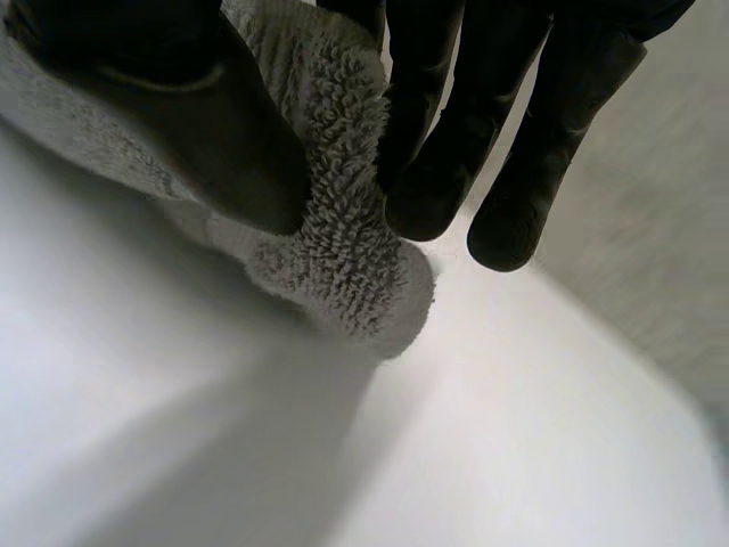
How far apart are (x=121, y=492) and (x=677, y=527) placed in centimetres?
40.3

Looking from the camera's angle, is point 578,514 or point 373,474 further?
point 578,514

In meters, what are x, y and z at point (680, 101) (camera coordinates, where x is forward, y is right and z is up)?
(0.534, 0.385, 0.202)

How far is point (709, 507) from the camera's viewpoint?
406 mm

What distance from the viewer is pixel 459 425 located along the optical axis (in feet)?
0.971

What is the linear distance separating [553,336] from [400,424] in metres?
0.292

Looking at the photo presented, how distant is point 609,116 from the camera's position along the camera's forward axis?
57.2 cm

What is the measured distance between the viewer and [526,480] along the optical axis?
29.0 centimetres

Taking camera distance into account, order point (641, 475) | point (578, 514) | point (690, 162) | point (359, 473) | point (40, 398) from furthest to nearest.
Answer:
point (690, 162), point (641, 475), point (578, 514), point (359, 473), point (40, 398)

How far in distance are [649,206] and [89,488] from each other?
649mm

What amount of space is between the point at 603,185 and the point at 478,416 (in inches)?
16.87

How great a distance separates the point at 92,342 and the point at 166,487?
0.248ft

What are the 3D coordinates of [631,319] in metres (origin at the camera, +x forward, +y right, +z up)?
(0.619, 0.377, -0.069)

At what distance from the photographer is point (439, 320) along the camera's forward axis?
38.7 centimetres

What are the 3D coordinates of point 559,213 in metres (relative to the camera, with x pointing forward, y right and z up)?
(0.630, 0.281, 0.079)

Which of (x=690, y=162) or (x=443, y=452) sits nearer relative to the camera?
(x=443, y=452)

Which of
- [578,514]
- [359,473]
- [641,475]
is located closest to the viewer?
[359,473]

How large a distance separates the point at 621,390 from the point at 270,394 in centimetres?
42.0

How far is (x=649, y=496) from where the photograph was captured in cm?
35.9

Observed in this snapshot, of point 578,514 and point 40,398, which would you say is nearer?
point 40,398

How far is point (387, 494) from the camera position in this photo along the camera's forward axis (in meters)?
0.230

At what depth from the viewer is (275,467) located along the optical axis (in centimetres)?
21.1

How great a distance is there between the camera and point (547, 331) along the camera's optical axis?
497 millimetres
